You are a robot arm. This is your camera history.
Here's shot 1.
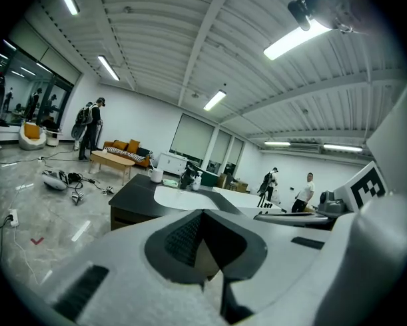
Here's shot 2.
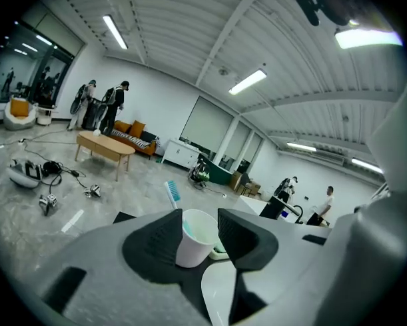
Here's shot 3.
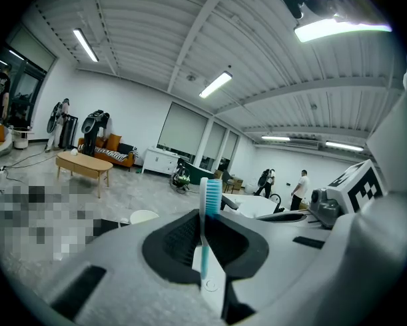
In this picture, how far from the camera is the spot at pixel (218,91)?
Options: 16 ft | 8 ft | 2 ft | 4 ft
8 ft
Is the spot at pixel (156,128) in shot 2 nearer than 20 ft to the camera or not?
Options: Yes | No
Yes
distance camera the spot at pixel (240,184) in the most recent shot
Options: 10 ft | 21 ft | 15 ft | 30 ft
15 ft
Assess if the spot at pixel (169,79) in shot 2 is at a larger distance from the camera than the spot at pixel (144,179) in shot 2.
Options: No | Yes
Yes
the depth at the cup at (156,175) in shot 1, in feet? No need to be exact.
2 ft
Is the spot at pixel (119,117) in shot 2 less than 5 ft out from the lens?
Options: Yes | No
No
